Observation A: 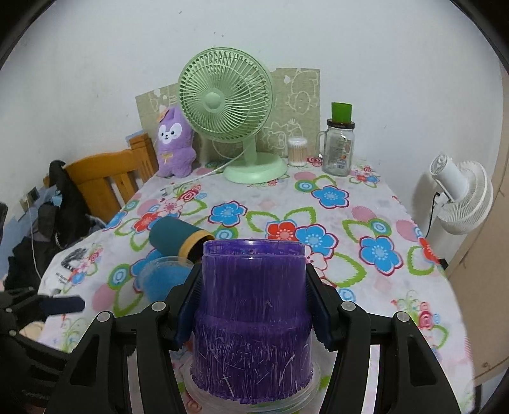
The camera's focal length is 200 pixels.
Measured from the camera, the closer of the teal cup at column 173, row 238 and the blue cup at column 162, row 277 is the blue cup.
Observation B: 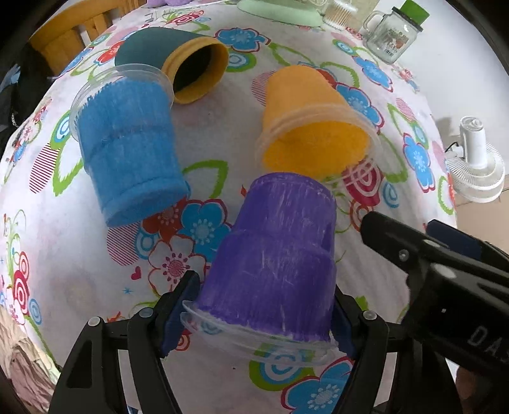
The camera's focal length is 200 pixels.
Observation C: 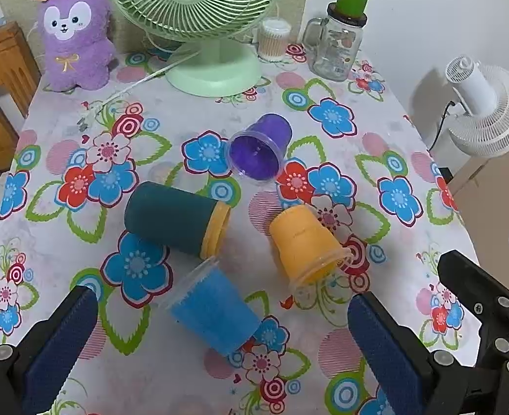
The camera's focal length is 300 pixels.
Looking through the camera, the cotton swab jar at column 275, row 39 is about 19.4 inches away.
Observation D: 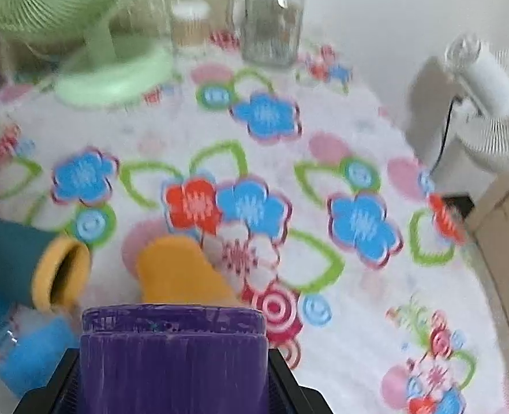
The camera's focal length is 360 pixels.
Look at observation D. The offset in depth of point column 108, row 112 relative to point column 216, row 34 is -5.4 inches.
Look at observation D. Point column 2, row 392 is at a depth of 8.0 inches.
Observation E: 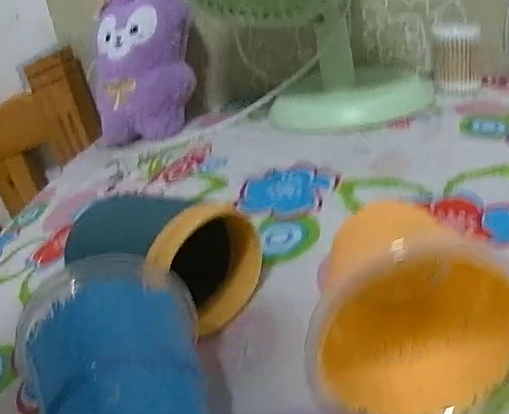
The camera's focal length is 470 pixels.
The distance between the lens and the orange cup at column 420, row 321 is 5.5 inches.
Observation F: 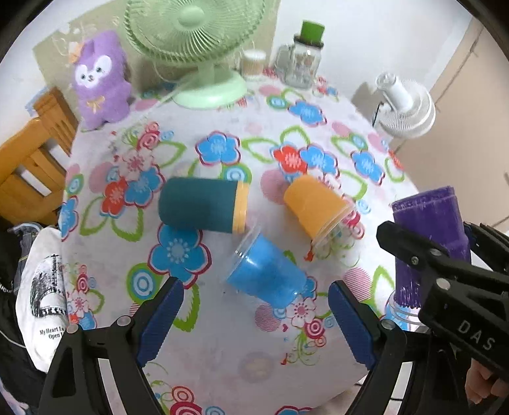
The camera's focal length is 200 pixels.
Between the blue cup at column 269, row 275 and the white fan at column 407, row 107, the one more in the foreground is the blue cup.
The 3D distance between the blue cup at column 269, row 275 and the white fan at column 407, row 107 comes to 32.0 inches.
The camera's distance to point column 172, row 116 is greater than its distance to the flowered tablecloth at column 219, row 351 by 6.4 inches.
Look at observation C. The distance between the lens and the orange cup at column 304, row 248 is 11.6 inches.
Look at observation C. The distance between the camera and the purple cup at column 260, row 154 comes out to 15.5 inches.
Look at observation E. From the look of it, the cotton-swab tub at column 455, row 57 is 18.0 inches from the camera.
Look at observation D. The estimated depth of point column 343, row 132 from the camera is 16.4 inches.
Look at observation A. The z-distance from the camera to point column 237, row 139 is 15.8 inches.
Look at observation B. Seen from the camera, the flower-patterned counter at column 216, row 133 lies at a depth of 5.5 inches.
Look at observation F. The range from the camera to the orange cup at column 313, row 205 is 9.2 inches.
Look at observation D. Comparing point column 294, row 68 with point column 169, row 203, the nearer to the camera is point column 169, row 203.
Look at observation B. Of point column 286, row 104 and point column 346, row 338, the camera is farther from point column 286, row 104.
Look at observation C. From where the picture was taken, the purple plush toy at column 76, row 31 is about 14.1 inches away.
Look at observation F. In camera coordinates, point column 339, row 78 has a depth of 23.9 inches.
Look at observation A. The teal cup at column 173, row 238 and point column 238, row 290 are 8.4 inches apart.
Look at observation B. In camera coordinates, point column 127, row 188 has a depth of 2.8 inches.
